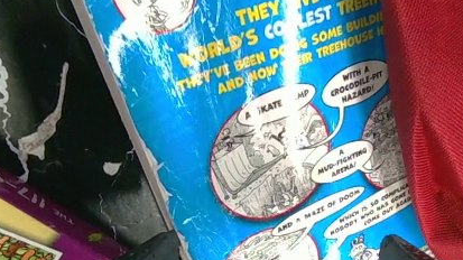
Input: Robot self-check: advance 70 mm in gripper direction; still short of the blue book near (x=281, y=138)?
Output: No
